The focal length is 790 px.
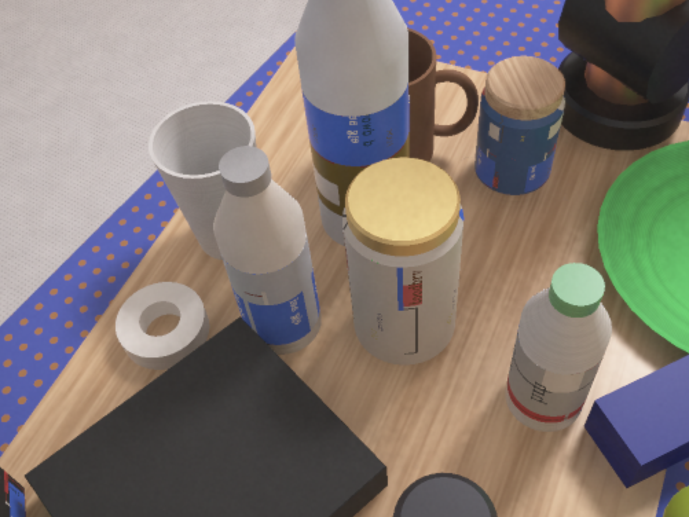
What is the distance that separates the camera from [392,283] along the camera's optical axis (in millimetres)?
500

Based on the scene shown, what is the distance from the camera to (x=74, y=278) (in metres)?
0.662

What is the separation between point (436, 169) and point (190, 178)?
0.584 ft

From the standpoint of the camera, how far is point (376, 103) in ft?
1.746

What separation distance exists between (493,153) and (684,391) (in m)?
0.241

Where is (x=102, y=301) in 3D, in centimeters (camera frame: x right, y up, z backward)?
(-19.7, -3.5, -64.6)

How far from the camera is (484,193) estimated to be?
2.247 ft

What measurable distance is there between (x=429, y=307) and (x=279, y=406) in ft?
0.404

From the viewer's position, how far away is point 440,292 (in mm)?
520

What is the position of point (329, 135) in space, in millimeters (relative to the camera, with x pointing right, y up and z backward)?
(-11, 87, -559)

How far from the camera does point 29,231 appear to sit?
1840 mm

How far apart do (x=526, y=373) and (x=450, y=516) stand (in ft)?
0.475

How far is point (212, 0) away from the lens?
231.2 centimetres

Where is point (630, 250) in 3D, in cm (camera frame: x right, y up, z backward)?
(22.8, 0.6, -62.3)

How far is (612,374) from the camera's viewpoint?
574 millimetres

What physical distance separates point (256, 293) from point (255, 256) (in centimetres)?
4.3

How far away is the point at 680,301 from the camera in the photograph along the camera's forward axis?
599 mm
